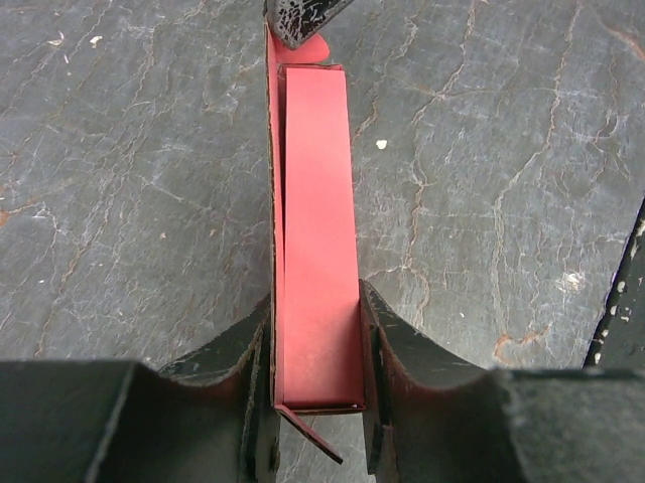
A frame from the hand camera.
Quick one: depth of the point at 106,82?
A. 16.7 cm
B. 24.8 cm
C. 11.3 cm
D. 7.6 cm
B
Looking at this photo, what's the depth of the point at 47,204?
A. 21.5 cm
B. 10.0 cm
A
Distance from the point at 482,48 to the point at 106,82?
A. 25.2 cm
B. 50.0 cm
A
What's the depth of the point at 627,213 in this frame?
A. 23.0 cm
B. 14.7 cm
A
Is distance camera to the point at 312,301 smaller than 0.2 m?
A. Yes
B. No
A
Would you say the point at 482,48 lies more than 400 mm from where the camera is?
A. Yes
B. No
B
